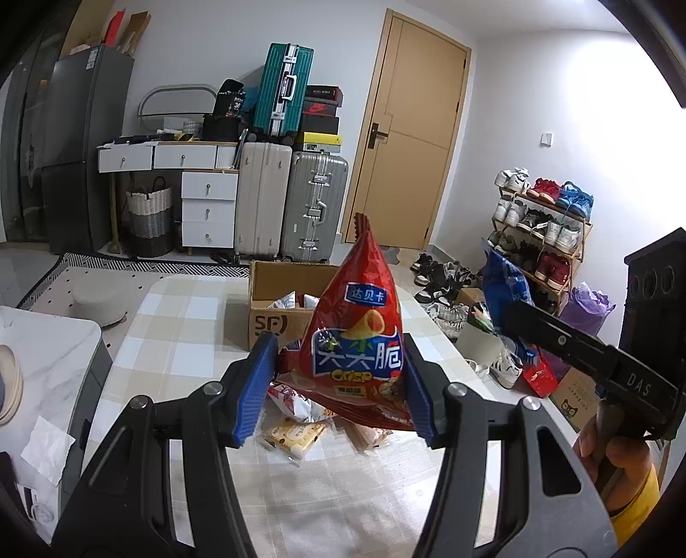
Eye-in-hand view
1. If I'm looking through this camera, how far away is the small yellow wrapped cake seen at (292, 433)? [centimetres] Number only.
35.8
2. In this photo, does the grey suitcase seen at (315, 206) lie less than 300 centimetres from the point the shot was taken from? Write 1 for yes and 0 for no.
1
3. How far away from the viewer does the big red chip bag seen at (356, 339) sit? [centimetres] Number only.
9.7
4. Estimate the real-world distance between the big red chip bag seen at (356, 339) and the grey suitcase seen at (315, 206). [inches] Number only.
66.2
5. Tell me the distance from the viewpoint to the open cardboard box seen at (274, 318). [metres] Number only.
0.500
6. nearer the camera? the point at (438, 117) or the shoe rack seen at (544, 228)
shoe rack seen at (544, 228)
